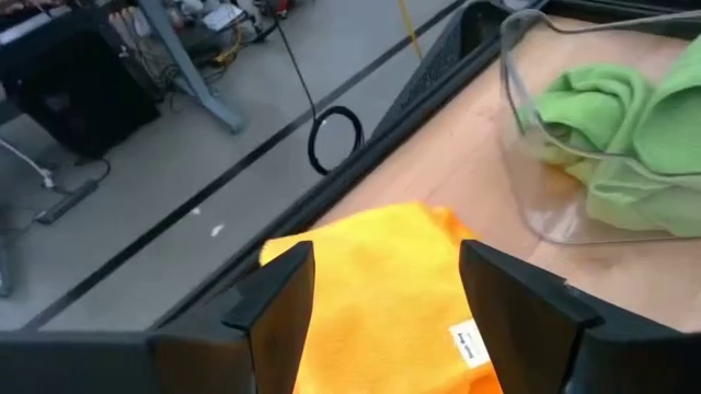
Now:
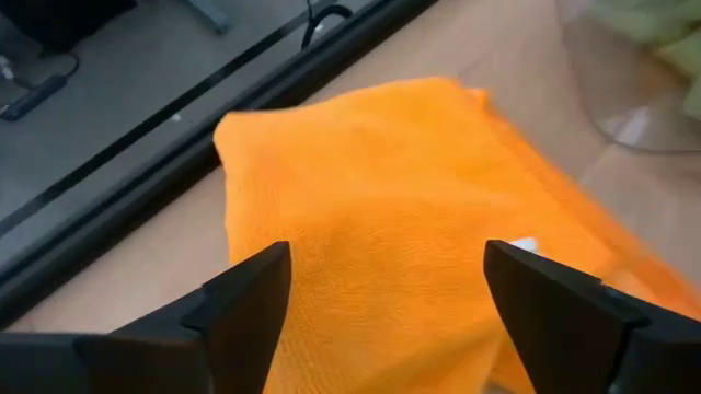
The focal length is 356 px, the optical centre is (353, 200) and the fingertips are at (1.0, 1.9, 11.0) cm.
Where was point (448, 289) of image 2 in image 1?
[424, 359]
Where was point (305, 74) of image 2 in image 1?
[323, 199]
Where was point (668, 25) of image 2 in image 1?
[566, 157]
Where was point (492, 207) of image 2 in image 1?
[454, 294]
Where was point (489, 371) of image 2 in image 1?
out of view
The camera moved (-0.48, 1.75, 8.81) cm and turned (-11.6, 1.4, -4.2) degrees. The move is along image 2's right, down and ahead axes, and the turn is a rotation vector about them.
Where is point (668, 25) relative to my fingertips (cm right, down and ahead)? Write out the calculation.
Same point in image 1: (566, 157)
Lens distortion: small
Corrected for the turn = (566, 157) rotated by (11.6, -1.4, 4.2) degrees = (568, 98)
Disparity in x = 568 - 668 = -100 px
Pixels from centre = 568 - 353 = 215 px
Depth = (focal length * move right - pixels from centre * move ahead) / disparity = (356 * (-0.48) - 215 * 8.81) / (-100) = (-170.88 - 1894.15) / (-100) = -2065.03 / (-100) = 20.7 cm
Right of the camera ~ 18.6 cm
Down from the camera ~ -10.3 cm
Offset = (right, down, depth) - fingertips = (18.6, -10.3, 20.7) - (1.0, 1.9, 11.0) = (17.6, -12.2, 9.7) cm
Between the fingers? no
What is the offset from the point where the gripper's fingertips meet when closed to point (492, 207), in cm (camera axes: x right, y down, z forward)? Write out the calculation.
Same point in image 1: (454, 294)
Lens distortion: small
Corrected for the turn = (454, 294) rotated by (11.6, -1.4, 4.2) degrees = (437, 226)
Disparity in x = 437 - 492 = -55 px
Pixels from centre = 437 - 353 = 84 px
Depth = (focal length * move right - pixels from centre * move ahead) / disparity = (356 * (-0.48) - 84 * 8.81) / (-55) = (-170.88 - 740.04) / (-55) = -910.92 / (-55) = 16.6 cm
Right of the camera = (x - centre x) * depth / focal length = (492 - 353) * 16.6 / 356 = 6.5 cm
Down from the camera = (y - centre y) * depth / focal length = (207 - 200) * 16.6 / 356 = 0.3 cm
Offset = (right, down, depth) - fingertips = (6.5, 0.3, 16.6) - (1.0, 1.9, 11.0) = (5.5, -1.6, 5.6) cm
Between the fingers? no
